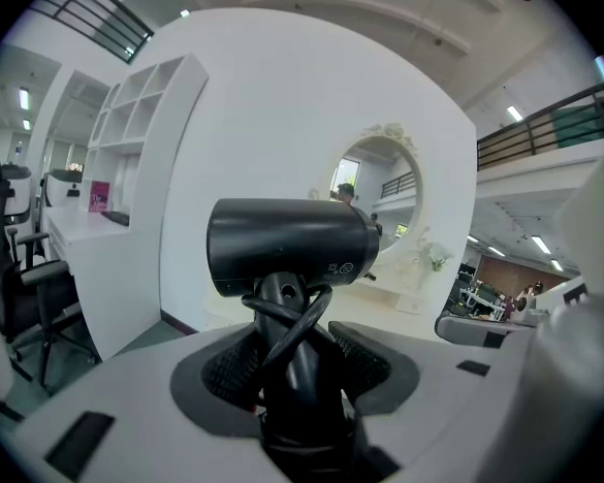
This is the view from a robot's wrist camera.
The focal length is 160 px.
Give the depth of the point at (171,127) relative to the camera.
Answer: about 0.634 m
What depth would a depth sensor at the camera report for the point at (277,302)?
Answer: about 0.095 m
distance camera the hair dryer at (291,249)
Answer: about 0.105 m
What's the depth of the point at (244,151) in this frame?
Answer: about 0.735 m
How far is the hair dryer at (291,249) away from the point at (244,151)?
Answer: about 0.851 m
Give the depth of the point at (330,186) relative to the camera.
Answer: about 0.675 m
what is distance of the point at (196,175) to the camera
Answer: about 0.768 m
